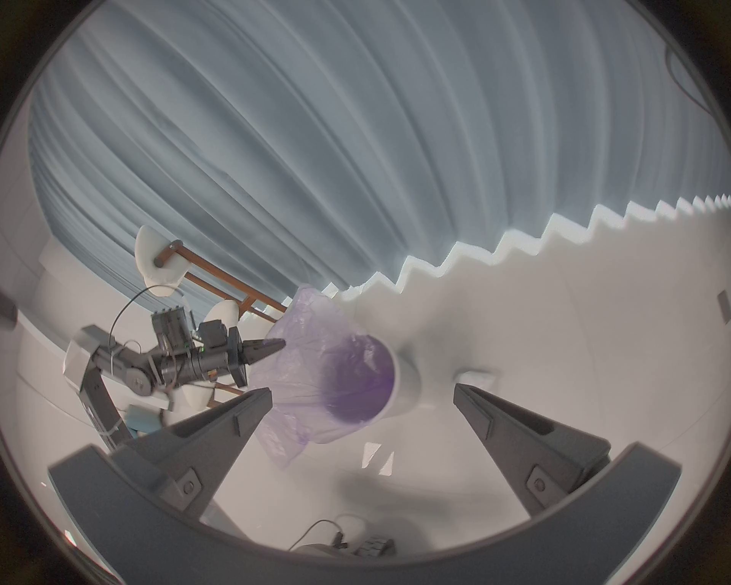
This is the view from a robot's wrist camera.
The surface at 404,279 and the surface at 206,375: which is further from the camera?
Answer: the surface at 404,279
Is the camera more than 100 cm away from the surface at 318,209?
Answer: no
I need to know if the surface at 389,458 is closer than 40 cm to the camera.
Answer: no
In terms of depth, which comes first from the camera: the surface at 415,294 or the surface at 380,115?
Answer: the surface at 380,115
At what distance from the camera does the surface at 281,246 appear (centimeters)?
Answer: 76.3 cm
